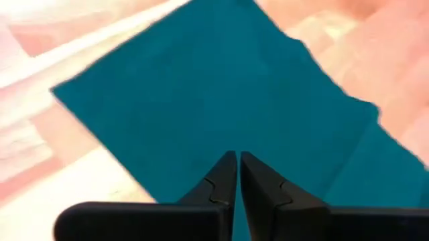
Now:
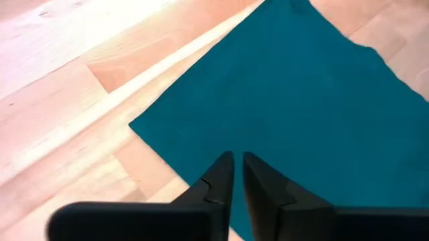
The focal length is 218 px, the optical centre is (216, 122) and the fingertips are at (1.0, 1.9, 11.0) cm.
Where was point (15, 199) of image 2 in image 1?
out of view
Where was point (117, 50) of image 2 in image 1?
[46, 15]
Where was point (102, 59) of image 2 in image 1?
[27, 23]
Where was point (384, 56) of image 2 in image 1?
[313, 51]
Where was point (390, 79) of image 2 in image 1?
[317, 72]
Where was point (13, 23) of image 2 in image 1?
out of view
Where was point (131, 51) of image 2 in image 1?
[62, 18]
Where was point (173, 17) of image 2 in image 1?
out of view
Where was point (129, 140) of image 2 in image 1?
[49, 106]
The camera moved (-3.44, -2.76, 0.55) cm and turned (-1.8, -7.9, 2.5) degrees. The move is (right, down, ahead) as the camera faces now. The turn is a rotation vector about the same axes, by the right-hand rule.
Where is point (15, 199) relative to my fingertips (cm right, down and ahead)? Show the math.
Same point in image 1: out of view, so can't triangulate
Depth ≈ 15.9 cm
Right of the camera ≈ -14.8 cm
Down from the camera ≈ 5.7 cm
Offset = (right, down, depth) - fingertips = (-14.8, 5.7, 15.9) - (1.0, 1.9, 11.0) = (-15.8, 3.8, 4.9) cm
If I closed now, would that point be between the fingertips? no
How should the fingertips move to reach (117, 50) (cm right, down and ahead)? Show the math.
Same point in image 1: (46, 15)
Lens distortion: small
Without the rotation = (46, 15) rotated by (1.8, 7.9, -2.5) degrees = (84, 23)
Parallax in x = 84 - 117 = -33 px
Pixels from centre = 84 - 216 = -132 px
Depth = (focal length × move right - pixels from centre × move ahead) / parallax = (218 × (-3.44) - (-132) × 0.55) / (-33) = (-749.92 - (-72.6)) / (-33) = -677.32 / (-33) = 20.5 cm
Right of the camera ≈ -9.4 cm
Down from the camera ≈ -6.9 cm
Offset = (right, down, depth) - fingertips = (-9.4, -6.9, 20.5) - (1.0, 1.9, 11.0) = (-10.4, -8.8, 9.5) cm
If I closed now, would that point be between the fingertips? no
